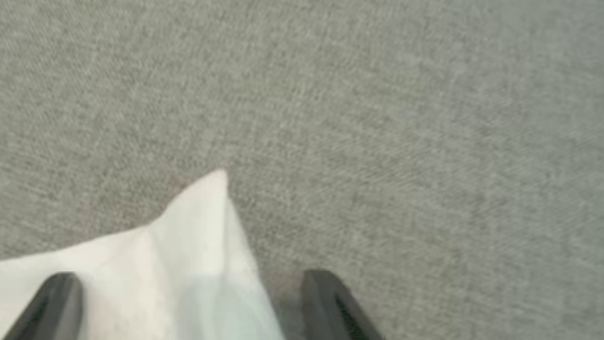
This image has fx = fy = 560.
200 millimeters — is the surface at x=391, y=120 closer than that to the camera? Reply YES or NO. YES
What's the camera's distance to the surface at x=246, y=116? ~127 millimeters
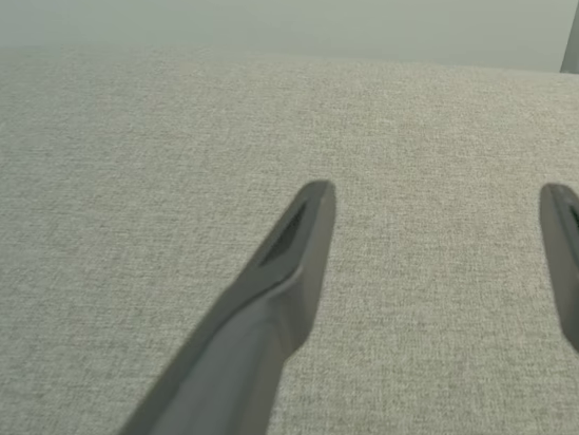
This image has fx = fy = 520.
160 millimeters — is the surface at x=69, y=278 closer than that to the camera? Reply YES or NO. NO
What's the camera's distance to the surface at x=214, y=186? ~276 millimeters
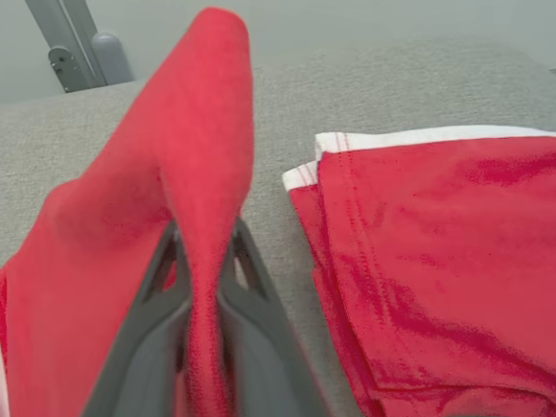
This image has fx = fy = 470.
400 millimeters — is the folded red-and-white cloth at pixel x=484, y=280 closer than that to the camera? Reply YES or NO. YES
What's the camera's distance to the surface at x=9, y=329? ~217 millimeters
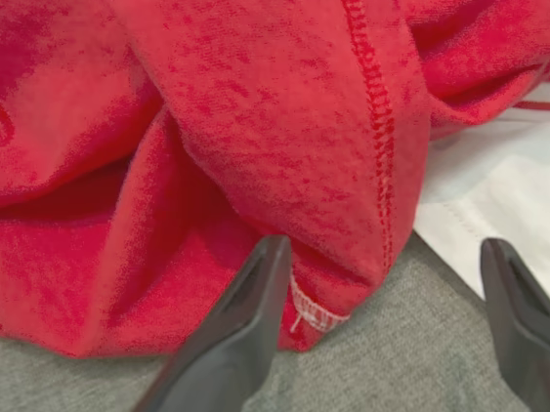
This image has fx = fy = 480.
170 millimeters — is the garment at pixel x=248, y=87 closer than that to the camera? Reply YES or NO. YES
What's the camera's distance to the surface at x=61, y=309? ~130 millimeters
